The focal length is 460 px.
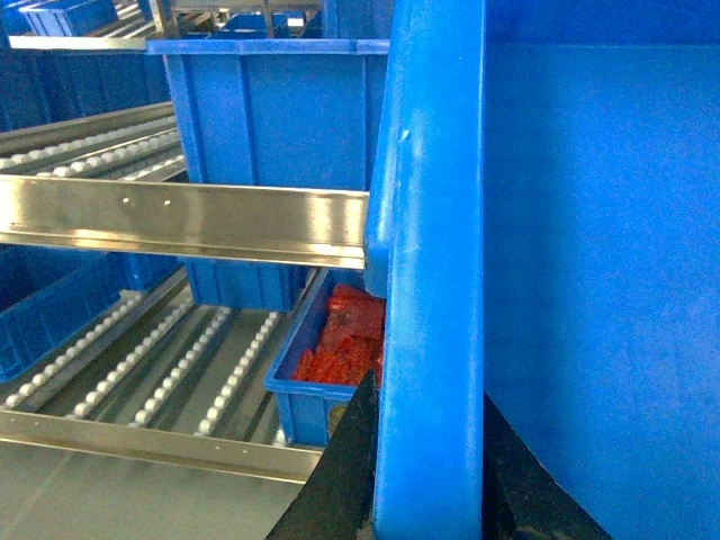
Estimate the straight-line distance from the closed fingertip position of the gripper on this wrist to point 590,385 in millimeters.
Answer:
155

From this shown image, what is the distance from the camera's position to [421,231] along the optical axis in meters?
0.075

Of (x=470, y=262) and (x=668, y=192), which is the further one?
(x=668, y=192)

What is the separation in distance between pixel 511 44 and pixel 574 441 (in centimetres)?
23.0

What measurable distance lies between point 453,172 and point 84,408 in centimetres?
130.0

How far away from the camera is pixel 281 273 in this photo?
1.287 metres

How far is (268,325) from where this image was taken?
129.7 centimetres

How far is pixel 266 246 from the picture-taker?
1.923ft

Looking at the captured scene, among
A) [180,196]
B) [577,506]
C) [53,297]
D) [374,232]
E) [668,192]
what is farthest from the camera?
[53,297]

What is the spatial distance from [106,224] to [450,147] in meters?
0.620

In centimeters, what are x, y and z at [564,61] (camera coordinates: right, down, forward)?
(11.4, -13.2, 27.3)

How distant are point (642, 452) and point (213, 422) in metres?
1.010

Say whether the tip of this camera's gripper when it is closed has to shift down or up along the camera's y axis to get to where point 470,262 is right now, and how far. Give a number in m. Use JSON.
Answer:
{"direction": "up", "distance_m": 0.025}

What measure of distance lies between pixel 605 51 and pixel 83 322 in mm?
1415

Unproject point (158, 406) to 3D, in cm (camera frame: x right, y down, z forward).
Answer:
(-52.6, 30.9, 111.0)

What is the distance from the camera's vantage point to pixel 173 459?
0.946 m

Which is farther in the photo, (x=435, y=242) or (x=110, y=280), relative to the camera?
(x=110, y=280)

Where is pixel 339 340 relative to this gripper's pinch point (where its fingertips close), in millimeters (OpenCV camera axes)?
(-94, 127, 1046)

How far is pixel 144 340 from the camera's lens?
4.249ft

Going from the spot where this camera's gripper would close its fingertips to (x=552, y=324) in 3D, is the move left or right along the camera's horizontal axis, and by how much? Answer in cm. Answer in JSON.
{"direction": "right", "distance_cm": 8.1}

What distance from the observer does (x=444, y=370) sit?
6.8 centimetres

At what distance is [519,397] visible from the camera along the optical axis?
215 mm

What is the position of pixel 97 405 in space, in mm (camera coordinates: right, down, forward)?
(-694, 315, 1140)

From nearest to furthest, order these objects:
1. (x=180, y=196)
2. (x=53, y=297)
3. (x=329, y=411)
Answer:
(x=180, y=196), (x=329, y=411), (x=53, y=297)

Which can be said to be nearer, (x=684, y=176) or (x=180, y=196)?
(x=684, y=176)

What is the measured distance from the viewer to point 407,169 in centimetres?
7.9

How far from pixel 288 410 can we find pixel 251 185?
456 mm
